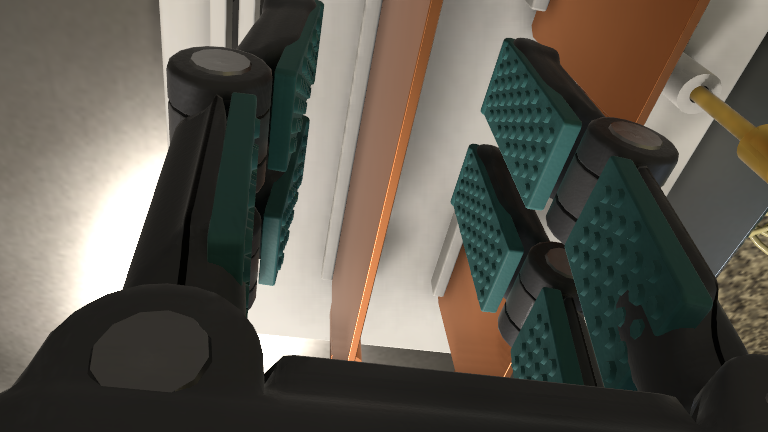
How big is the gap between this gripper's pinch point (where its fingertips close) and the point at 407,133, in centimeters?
1.5

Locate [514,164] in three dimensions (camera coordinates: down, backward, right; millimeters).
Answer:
(-11, -113, 28)

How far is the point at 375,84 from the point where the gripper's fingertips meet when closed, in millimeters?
76

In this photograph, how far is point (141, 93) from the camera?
0.232 meters

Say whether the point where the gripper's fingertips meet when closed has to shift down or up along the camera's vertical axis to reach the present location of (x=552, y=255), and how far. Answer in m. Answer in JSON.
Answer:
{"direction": "down", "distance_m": 0.025}

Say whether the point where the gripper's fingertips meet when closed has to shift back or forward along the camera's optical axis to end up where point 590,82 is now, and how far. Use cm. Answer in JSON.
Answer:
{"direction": "forward", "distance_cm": 3.6}

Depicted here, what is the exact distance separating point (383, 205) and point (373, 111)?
2.09 inches

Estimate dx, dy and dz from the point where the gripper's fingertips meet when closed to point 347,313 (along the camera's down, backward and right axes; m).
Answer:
(0.056, -0.082, -0.018)

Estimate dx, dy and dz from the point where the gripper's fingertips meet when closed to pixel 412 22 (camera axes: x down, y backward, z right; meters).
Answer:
(-0.034, -0.011, 0.004)

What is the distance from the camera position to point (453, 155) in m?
0.244

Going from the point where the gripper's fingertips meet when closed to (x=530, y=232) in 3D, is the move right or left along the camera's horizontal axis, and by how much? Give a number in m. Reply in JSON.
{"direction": "right", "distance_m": 0.029}

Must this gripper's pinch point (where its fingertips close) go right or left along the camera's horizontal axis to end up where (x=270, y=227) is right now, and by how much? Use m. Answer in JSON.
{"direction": "left", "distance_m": 0.026}

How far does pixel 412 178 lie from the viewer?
25.1 cm

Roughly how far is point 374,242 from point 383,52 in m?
0.069

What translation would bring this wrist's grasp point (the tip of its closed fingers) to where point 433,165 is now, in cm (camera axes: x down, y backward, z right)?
(-0.6, -11.9, 2.0)

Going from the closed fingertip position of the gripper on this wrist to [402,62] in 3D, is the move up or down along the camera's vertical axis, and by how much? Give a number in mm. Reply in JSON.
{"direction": "up", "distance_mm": 26}

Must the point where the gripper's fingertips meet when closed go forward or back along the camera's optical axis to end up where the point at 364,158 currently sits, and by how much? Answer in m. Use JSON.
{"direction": "forward", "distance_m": 0.078}

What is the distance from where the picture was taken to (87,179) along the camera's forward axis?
0.258 m

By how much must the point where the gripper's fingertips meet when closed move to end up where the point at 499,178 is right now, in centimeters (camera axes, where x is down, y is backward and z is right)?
(0.8, -0.5, 2.6)

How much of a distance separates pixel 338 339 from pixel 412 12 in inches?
5.65
